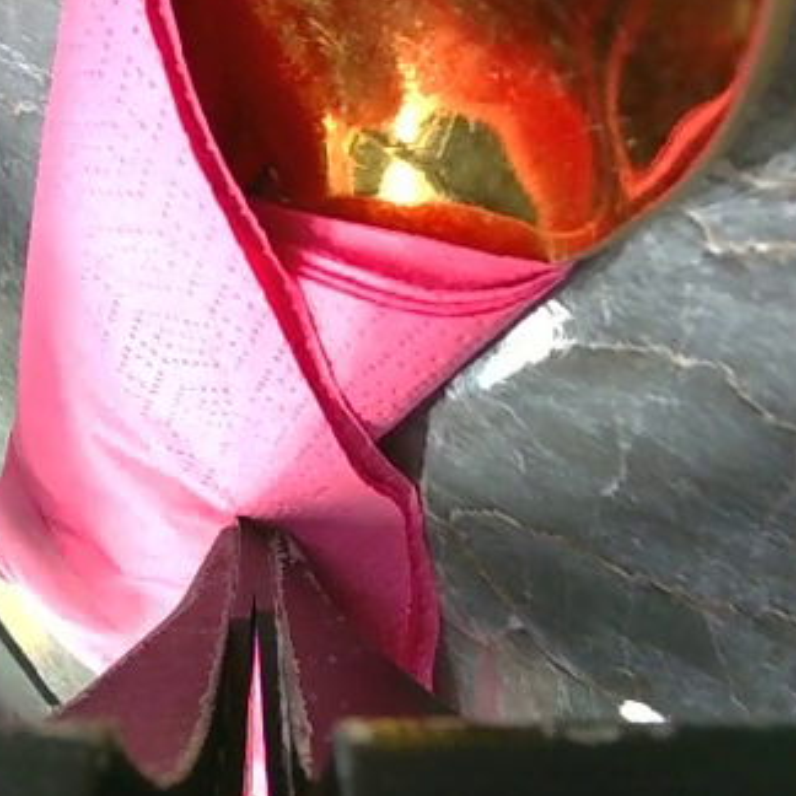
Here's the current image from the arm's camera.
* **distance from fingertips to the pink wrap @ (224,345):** 0.047 m
